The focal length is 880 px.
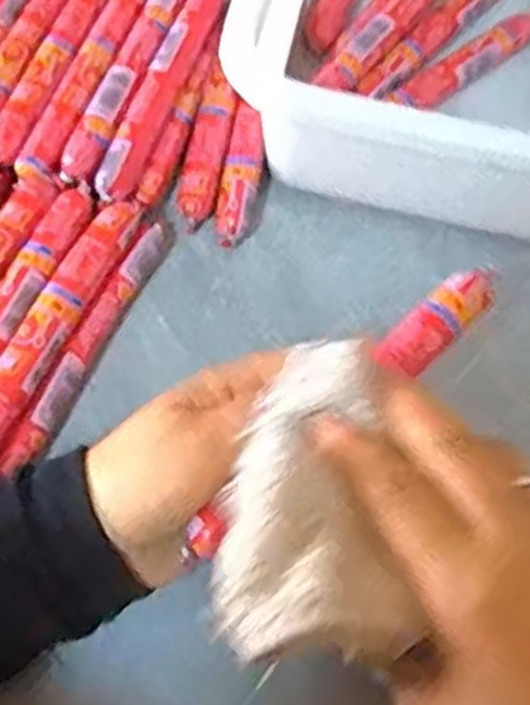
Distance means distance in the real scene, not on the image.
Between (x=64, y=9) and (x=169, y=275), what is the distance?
163 mm

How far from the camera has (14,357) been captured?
38.6 cm

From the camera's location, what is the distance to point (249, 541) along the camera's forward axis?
10.52 inches

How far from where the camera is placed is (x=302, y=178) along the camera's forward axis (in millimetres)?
445

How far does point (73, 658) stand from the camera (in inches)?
14.28

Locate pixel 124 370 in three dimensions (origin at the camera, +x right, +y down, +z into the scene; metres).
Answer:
(-0.068, 0.008, 0.426)

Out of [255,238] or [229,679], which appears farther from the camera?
[255,238]

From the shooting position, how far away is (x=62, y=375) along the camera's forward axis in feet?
1.336

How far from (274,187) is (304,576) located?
10.36 inches

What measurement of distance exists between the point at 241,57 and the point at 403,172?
92mm

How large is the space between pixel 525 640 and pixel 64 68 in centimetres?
35.4

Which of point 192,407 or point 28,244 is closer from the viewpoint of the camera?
point 192,407

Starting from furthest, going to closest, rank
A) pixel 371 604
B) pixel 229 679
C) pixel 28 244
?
pixel 28 244 → pixel 229 679 → pixel 371 604

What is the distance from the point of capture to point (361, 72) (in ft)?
1.550

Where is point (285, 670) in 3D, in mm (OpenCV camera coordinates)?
(9, 133, 378)

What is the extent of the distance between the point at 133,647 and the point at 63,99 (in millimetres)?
270

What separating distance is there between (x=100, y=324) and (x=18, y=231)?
5.9cm

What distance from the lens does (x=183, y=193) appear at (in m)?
0.452

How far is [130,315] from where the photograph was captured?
43.6cm

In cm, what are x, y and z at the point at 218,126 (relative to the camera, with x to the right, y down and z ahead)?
(-2.5, -12.0, 46.5)

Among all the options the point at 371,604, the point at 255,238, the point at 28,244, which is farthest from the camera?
the point at 255,238

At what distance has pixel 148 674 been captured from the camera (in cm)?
37.0

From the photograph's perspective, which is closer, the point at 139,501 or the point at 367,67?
the point at 139,501
